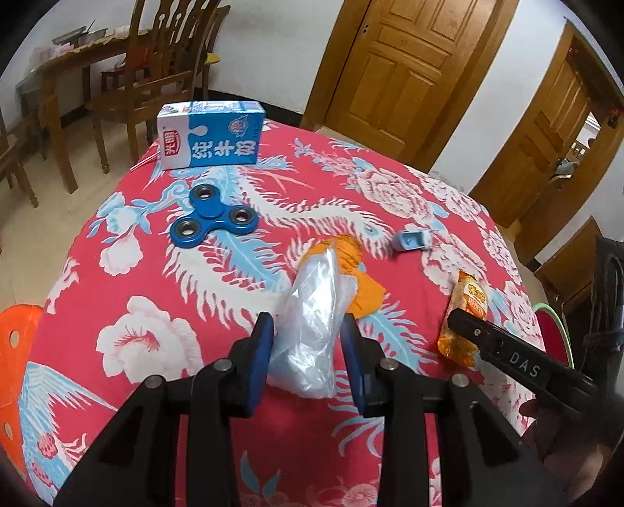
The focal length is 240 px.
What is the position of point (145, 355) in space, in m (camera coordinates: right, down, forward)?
(-0.098, 0.058, 0.111)

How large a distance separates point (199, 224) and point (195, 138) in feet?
0.33

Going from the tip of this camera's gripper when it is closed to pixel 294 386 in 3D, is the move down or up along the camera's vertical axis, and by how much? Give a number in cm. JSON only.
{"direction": "down", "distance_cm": 2.0}

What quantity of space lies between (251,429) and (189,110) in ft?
0.85

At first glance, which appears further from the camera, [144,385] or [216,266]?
[216,266]

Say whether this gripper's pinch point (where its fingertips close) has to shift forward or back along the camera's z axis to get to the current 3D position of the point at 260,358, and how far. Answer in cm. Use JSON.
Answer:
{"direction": "back", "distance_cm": 4.3}

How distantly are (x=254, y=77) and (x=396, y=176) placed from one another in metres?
1.73

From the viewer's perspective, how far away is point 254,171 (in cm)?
24.0

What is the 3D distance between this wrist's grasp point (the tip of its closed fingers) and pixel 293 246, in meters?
0.07

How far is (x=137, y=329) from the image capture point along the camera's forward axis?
0.12 metres

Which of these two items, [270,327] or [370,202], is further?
[370,202]

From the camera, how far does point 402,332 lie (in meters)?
0.17

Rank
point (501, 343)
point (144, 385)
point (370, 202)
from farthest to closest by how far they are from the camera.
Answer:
1. point (370, 202)
2. point (501, 343)
3. point (144, 385)

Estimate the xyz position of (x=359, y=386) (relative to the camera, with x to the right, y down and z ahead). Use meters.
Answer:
(0.017, 0.043, 0.071)

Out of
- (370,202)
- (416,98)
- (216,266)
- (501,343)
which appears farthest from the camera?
(416,98)

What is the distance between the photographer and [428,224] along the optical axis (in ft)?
0.89

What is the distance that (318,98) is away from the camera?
1.45 metres

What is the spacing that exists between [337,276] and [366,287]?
62 millimetres

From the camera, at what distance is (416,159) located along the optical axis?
1573mm

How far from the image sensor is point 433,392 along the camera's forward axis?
0.213 feet

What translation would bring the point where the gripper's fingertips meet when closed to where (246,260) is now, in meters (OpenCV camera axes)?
(-0.045, -0.033, 0.040)

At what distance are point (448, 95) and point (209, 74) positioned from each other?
1.85 m

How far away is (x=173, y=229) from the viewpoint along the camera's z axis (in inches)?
6.25

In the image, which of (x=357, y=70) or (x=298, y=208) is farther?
(x=357, y=70)

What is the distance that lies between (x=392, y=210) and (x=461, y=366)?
0.604 feet

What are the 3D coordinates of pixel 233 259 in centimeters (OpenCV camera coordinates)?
(-5.4, 0.1, 16.8)

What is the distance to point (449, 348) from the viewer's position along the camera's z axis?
158 mm
